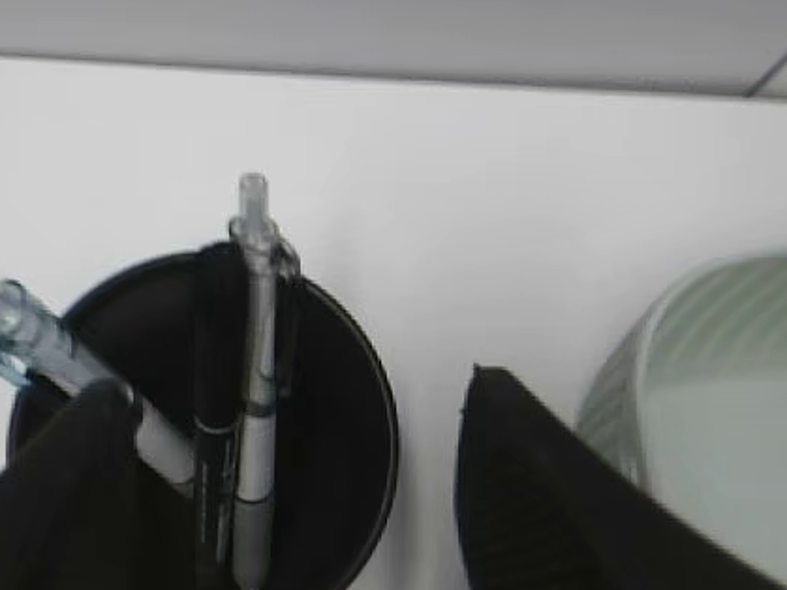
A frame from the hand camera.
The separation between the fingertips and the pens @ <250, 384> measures 3 inches.
